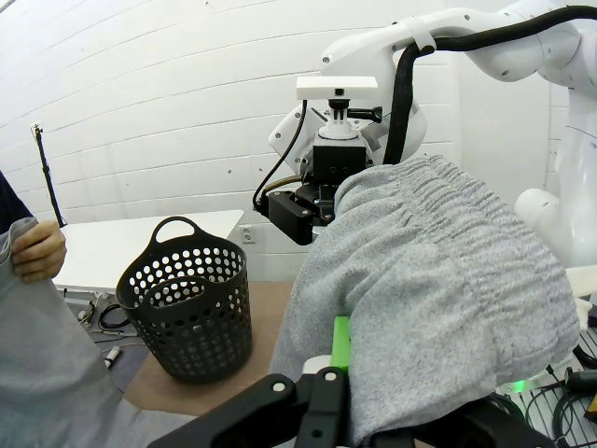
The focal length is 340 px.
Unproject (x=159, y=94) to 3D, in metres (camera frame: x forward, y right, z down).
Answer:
(1.713, -0.789, -0.762)

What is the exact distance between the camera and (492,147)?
161.8cm

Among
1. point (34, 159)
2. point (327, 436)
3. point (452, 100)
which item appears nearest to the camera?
point (327, 436)

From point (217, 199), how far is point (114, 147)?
756 mm

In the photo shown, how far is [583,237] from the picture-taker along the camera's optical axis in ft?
1.38

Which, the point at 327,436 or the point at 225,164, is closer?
the point at 327,436

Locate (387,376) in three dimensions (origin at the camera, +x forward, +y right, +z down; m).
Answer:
(0.084, 0.024, 0.040)

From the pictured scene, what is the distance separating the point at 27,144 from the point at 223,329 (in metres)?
2.47

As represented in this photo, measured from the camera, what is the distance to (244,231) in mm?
2006

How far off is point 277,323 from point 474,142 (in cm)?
152.9

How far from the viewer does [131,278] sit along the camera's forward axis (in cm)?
58.8

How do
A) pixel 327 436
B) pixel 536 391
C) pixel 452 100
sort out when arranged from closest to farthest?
pixel 327 436, pixel 536 391, pixel 452 100

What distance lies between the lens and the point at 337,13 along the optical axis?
1504 mm

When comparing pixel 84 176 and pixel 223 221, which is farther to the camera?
pixel 84 176

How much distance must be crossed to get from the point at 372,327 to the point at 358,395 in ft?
0.08

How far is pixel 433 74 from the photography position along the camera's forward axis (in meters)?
1.56

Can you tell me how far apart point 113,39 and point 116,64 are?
0.17 metres

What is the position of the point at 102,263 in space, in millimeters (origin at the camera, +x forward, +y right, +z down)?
(1061, -696, 125)

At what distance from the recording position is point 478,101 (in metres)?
1.54

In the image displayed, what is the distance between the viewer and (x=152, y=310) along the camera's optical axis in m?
0.44

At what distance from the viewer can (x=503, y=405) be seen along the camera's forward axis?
53.4 centimetres

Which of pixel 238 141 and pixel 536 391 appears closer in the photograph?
pixel 536 391

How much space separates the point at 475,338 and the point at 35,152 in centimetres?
275.1
